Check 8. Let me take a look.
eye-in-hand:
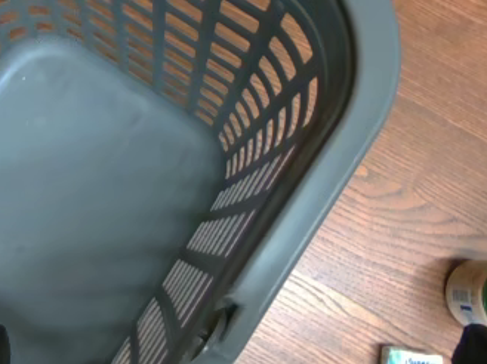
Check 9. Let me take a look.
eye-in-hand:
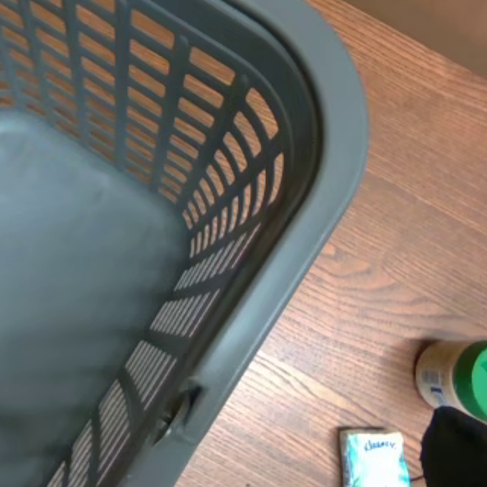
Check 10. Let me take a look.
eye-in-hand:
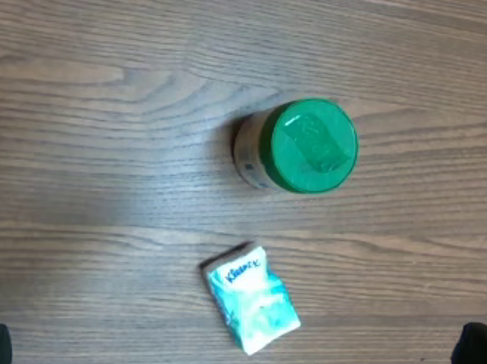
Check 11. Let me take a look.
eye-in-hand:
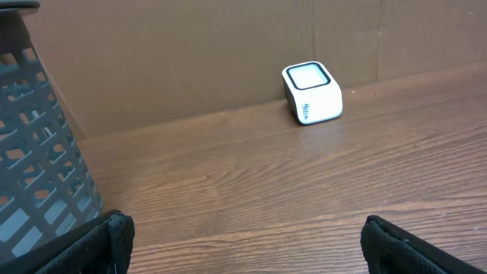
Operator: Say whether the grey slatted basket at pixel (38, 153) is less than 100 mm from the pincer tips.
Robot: no
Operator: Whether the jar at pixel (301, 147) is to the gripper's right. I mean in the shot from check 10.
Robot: yes
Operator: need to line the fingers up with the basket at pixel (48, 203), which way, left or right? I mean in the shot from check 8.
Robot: left
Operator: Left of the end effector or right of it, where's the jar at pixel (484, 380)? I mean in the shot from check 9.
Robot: right
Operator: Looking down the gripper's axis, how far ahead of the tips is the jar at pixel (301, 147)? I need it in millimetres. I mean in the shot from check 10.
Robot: 225
